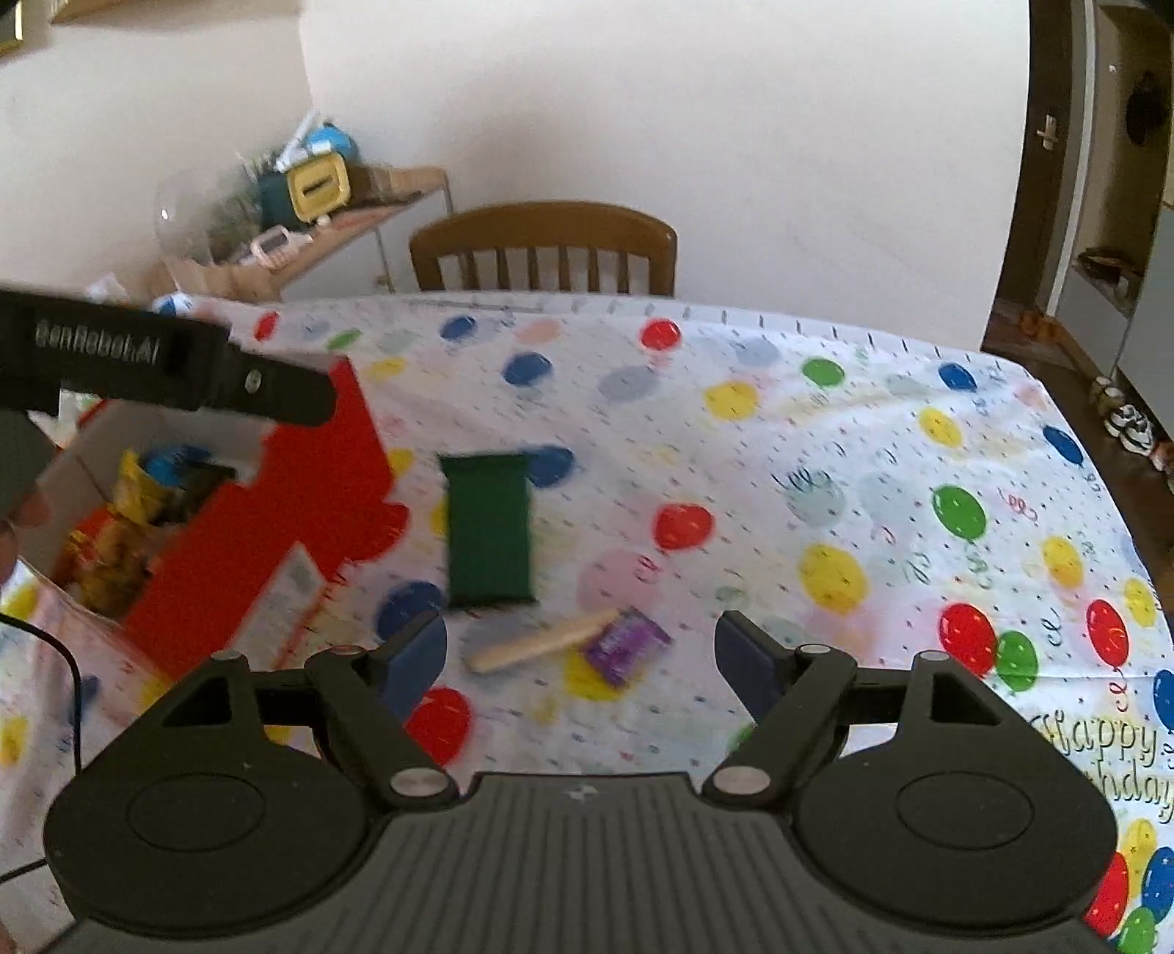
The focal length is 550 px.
Need the dark green packet at (487, 529)'s length.
a. 17.6 centimeters
b. 8.4 centimeters
c. 37.2 centimeters
b
How wide does the dark green packet at (487, 529) measure?
a. 7.6 centimeters
b. 4.7 centimeters
b
Not the pixel distance, the real one: how far is the small purple packet at (624, 646) from the tan stick-shaped snack at (543, 643)?
a. 1.4 centimeters
b. 4.0 centimeters
c. 6.8 centimeters
d. 2.4 centimeters
b
